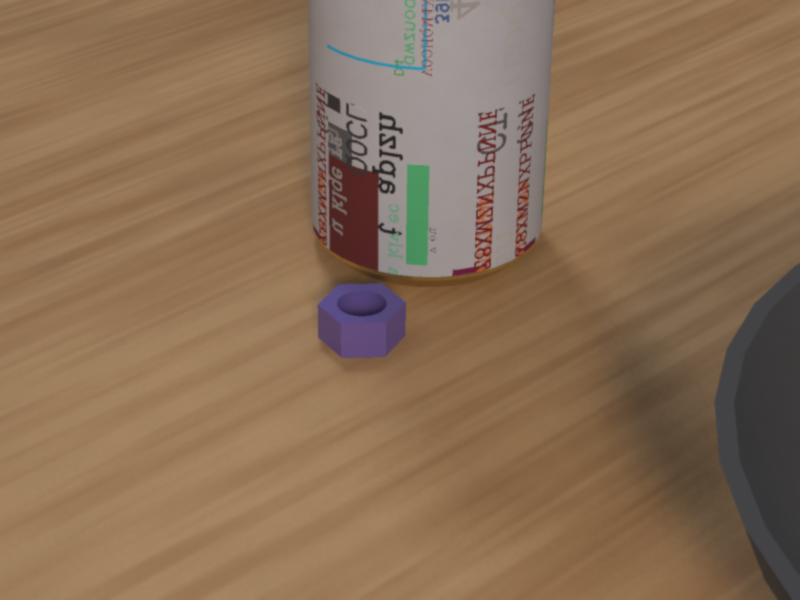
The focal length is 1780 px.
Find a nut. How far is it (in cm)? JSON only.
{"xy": [361, 320], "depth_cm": 36.6}
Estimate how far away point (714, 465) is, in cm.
33.9
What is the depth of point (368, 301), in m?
0.38
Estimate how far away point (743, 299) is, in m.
0.39
